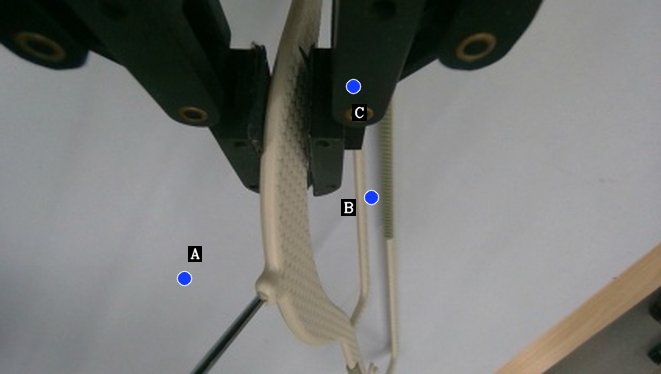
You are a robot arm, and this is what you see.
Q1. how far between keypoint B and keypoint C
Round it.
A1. 6 inches

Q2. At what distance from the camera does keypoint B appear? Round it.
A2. 8 inches

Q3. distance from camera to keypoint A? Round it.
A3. 9 inches

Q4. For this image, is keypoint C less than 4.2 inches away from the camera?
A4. yes

